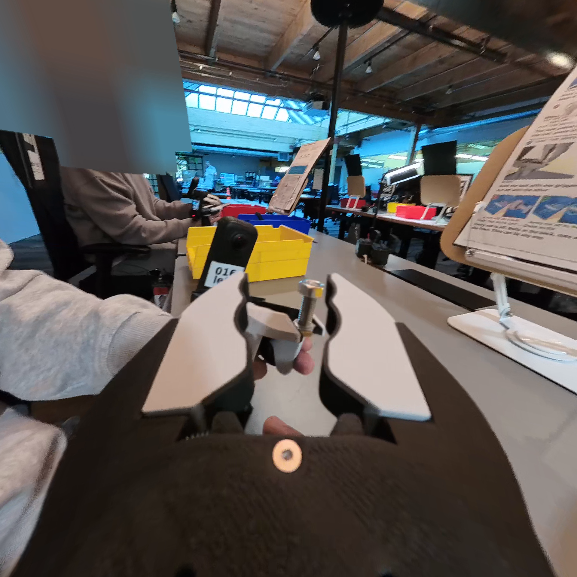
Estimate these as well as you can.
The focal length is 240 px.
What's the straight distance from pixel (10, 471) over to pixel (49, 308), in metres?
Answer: Roughly 0.151m.
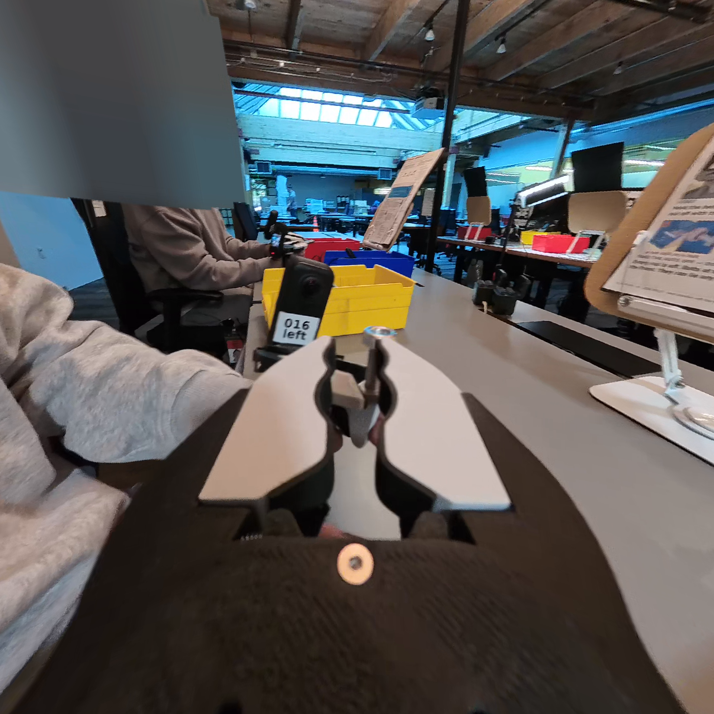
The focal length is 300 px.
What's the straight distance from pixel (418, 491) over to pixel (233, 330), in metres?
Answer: Roughly 1.138m.
